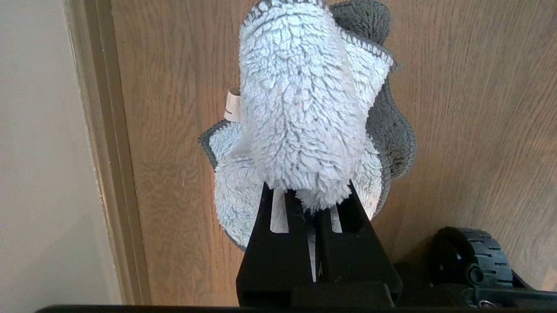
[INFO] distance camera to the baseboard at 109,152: 423 mm
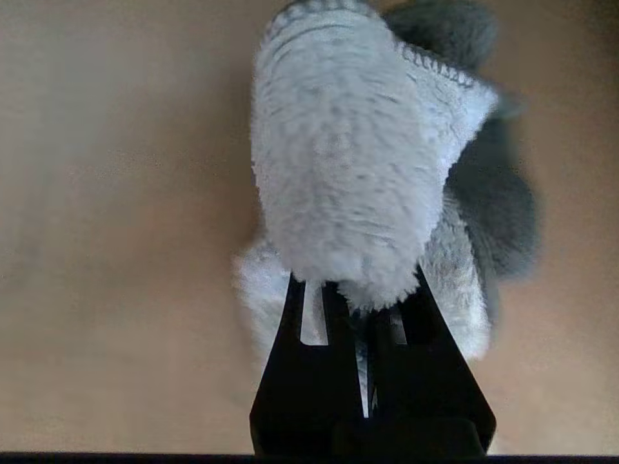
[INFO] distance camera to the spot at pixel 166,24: 158 mm
